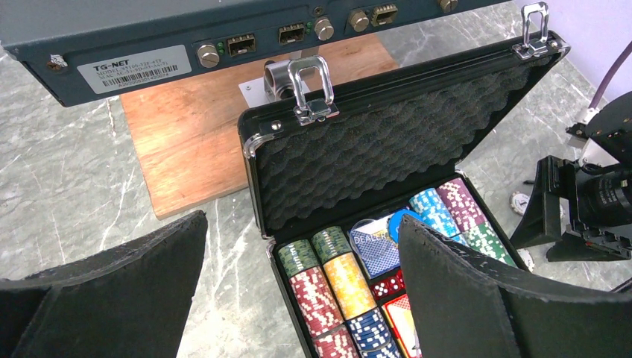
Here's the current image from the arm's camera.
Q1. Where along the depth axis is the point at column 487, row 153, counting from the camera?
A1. around 52.0 centimetres

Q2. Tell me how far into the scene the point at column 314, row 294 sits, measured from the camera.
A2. around 35.8 centimetres

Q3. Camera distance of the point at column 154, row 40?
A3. around 15.5 centimetres

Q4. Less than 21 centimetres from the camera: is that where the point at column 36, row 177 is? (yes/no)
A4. no

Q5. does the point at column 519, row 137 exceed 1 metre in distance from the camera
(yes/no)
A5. no

